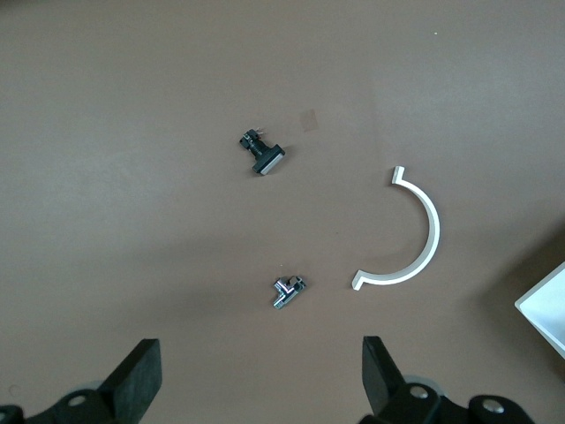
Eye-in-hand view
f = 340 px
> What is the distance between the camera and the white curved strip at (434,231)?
0.503 meters
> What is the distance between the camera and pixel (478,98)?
0.489 meters
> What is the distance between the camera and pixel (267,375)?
0.567 meters
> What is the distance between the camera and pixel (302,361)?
0.560 meters
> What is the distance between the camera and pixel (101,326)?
0.578 meters
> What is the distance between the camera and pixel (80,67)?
0.524 meters
